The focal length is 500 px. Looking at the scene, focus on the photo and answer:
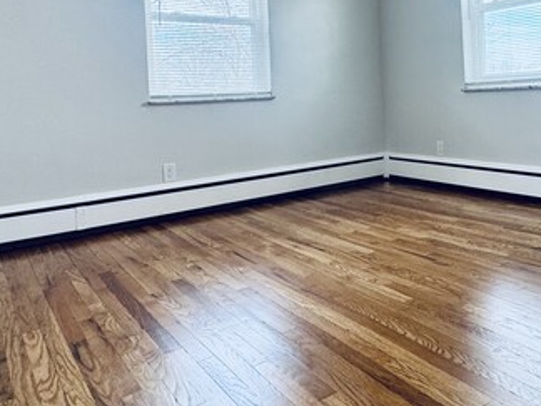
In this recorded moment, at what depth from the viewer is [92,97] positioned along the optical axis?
3.89 metres

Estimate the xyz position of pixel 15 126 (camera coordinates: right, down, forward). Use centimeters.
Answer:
(-154, -56, 374)

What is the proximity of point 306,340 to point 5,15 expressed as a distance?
294cm

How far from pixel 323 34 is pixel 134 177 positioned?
2045 mm

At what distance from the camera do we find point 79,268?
3.29 metres

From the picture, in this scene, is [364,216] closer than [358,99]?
Yes

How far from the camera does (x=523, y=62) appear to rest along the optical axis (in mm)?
3436

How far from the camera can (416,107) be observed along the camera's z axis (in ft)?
15.2

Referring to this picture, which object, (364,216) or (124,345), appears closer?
(124,345)

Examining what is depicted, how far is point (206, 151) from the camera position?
4315mm

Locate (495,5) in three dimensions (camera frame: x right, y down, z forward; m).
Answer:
(1.82, -1.60, 3.57)

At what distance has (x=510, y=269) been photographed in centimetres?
236

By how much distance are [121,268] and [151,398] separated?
1471mm

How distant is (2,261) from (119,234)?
65 cm

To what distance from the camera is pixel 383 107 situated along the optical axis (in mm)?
5066

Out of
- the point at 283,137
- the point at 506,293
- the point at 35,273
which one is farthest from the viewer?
the point at 283,137

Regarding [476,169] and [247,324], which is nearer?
[247,324]

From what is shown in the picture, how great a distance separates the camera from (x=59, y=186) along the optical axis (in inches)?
154

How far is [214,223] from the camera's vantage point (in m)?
4.06

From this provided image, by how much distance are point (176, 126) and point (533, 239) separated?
277 centimetres

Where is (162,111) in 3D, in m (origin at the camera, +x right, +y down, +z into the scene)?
(-0.76, -0.75, 4.12)

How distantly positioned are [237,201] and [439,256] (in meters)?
2.16

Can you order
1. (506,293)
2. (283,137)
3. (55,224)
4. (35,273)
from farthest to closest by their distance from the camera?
(283,137), (55,224), (35,273), (506,293)
